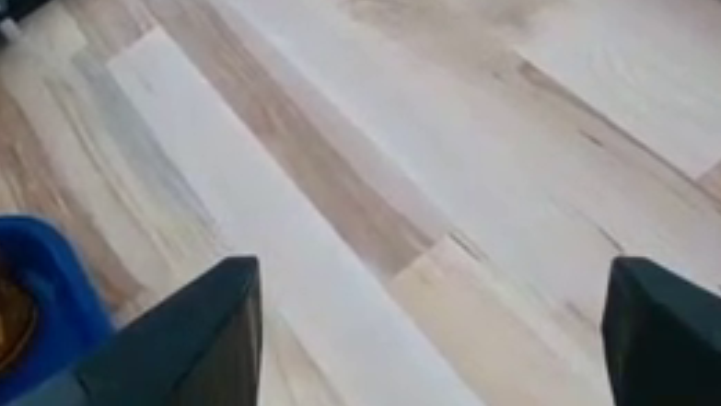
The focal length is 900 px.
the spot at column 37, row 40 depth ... 61.8 centimeters
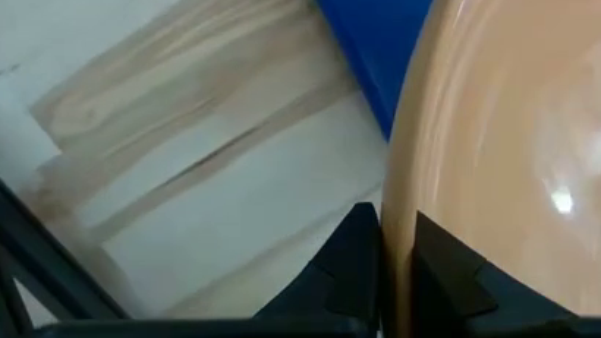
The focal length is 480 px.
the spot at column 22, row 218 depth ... 26.1 centimeters
